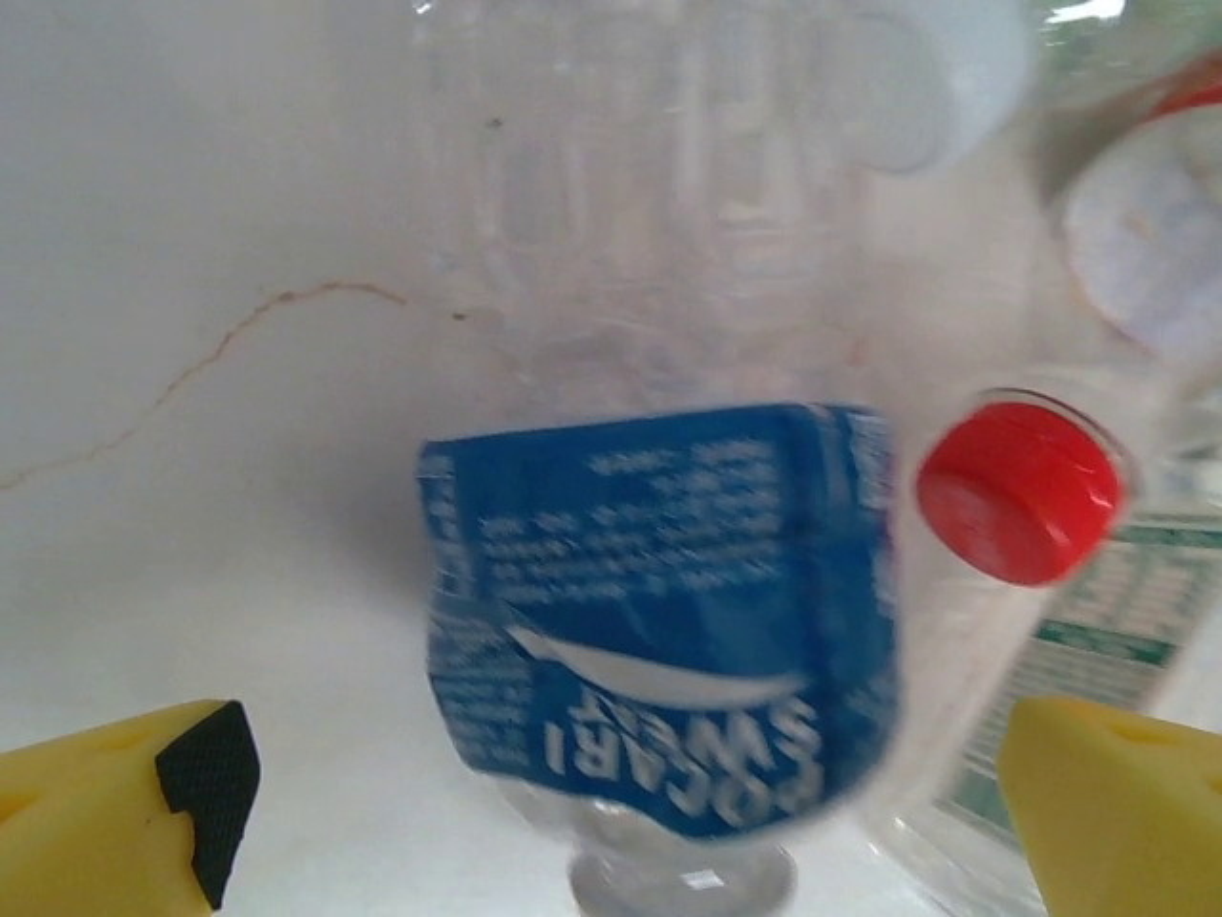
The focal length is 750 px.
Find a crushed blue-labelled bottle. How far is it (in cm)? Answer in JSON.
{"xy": [657, 612], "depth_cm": 8.1}
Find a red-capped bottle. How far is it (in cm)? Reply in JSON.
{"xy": [1018, 488], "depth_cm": 11.7}
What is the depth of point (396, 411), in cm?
12.9
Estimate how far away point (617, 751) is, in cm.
8.7
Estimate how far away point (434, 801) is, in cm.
12.9
